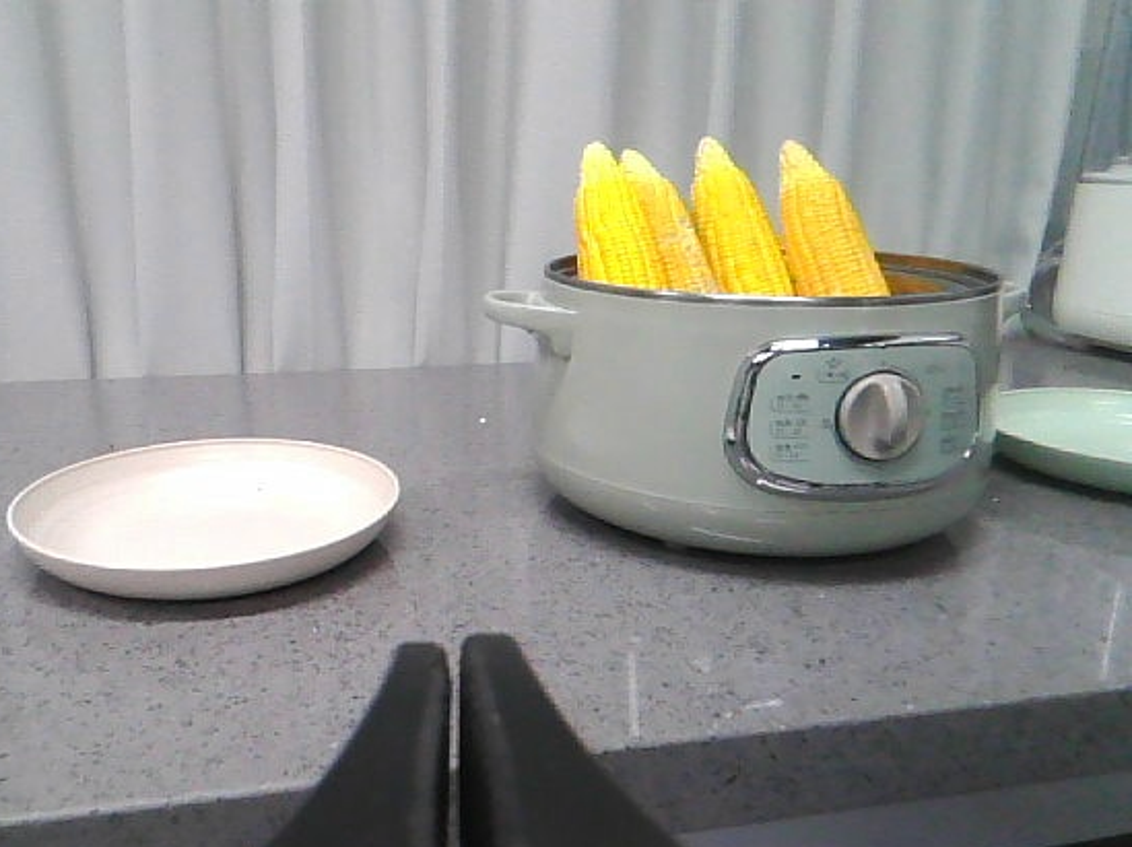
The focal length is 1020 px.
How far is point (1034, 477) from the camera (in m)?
0.641
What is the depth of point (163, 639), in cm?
43.4
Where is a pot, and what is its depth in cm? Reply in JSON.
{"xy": [745, 423], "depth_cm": 46.1}
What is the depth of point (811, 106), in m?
0.970
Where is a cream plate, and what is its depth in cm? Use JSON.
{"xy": [198, 516], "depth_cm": 55.6}
